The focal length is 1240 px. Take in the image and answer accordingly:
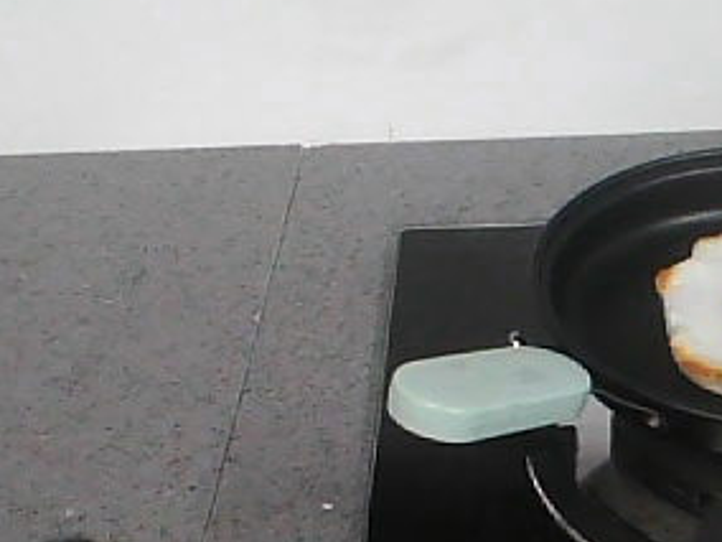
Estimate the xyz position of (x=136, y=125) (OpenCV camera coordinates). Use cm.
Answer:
(-12.7, -8.1, 72.0)

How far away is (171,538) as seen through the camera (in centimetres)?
45.9

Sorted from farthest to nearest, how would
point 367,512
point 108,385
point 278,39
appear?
point 278,39 → point 108,385 → point 367,512

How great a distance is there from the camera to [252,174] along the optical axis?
27.32 inches

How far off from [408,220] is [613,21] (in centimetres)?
15.3

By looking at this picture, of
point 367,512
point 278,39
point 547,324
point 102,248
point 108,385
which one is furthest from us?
point 278,39

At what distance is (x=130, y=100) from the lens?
71.1 centimetres

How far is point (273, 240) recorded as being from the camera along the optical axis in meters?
0.632

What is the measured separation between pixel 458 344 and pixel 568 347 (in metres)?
0.156

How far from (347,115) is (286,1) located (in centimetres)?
7.2

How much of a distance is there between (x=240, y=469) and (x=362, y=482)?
49 millimetres

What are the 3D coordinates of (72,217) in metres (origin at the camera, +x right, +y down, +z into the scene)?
(-0.151, -0.027, 0.668)

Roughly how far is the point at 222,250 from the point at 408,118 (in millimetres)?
142

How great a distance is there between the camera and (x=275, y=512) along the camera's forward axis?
0.464 m

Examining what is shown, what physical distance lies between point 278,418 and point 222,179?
0.215 meters

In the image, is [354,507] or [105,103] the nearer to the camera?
[354,507]

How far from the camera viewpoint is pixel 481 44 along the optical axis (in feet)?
2.210

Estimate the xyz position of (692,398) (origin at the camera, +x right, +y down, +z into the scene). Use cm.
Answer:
(10.0, 3.8, 37.0)

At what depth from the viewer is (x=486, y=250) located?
1.969 ft

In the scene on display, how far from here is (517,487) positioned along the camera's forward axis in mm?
457

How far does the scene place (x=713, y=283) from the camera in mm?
427

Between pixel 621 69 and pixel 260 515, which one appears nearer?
pixel 260 515

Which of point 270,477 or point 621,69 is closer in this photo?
point 270,477
